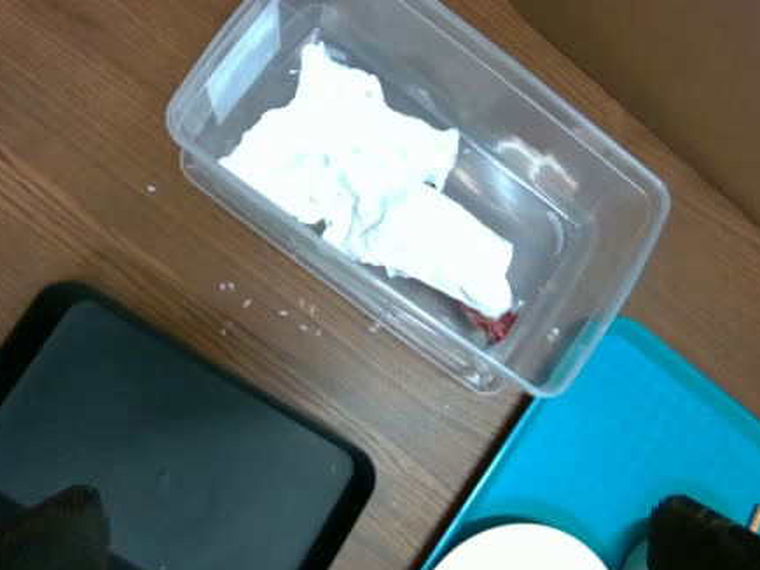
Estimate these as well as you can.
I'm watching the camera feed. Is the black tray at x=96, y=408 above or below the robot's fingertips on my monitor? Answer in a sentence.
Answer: In the shot, the black tray at x=96, y=408 is above the robot's fingertips.
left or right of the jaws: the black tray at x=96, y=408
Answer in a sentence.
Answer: Relative to the gripper, the black tray is on the left.
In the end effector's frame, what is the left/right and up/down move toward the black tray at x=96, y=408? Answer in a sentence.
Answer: It's 21.0 cm to the left and 17.1 cm down in the gripper's frame.
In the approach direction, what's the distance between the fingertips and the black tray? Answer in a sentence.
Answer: The approach depth from the fingertips to the black tray is about 27.2 cm.
